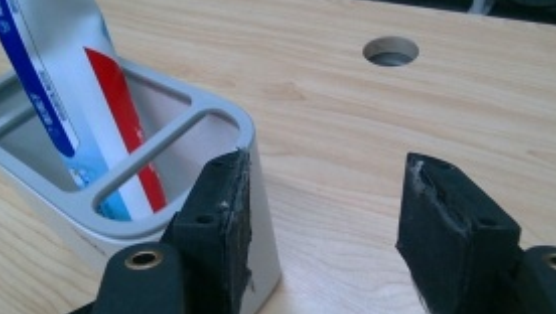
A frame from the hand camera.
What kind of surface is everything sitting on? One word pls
Table
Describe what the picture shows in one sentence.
Two black gripper fingers are open above a light wood-grain surface with a round hole in it, and the left finger is next to a grey and white divided holder with a white, blue and red tube standing in it.
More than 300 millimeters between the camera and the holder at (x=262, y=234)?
No.
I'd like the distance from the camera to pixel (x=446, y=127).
Approx. 320 millimeters.
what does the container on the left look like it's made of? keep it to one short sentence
It looks like it's made of plastic.
